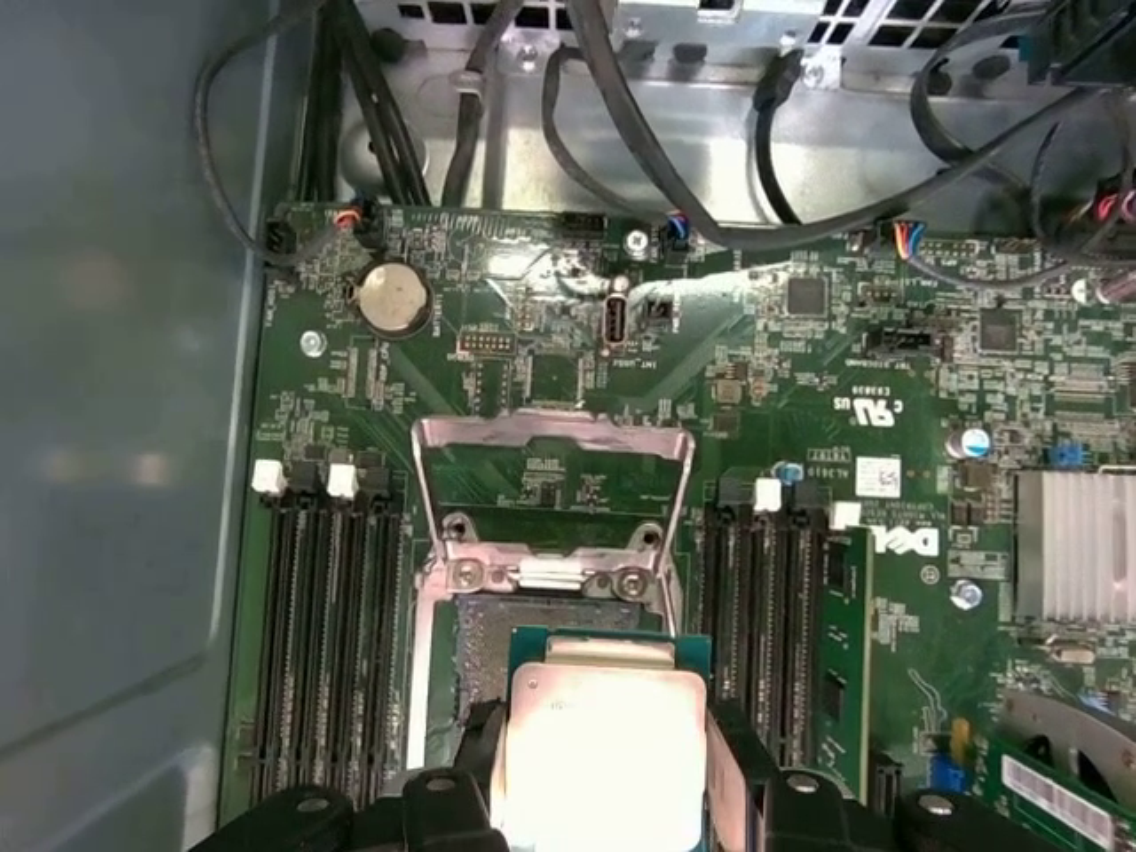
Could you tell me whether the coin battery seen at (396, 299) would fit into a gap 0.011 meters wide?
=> no
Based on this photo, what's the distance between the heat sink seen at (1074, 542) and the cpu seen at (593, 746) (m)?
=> 0.149 meters
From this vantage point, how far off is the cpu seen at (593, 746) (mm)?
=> 148 millimeters
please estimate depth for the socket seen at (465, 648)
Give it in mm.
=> 198 millimeters
